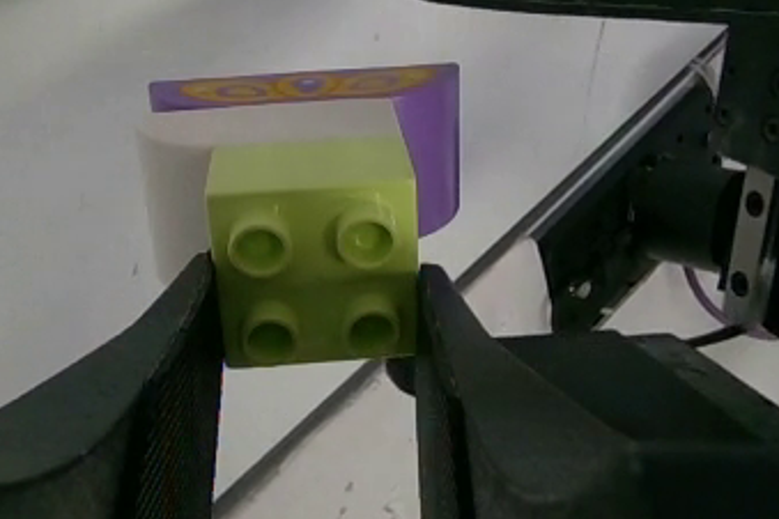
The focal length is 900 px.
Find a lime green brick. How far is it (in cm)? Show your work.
Position in the image: (311, 242)
Edges: (307, 144), (322, 362)
Size in pixels = √((322 - 307)² + (362 - 144)²) = 219 px
True size ≈ 3.4 cm
Depth = focal length × true size / size in pixels = 900 × 3.4 / 219 = 14.0 cm
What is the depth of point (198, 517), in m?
0.118
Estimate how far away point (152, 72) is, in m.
0.321
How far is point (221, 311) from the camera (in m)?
0.135
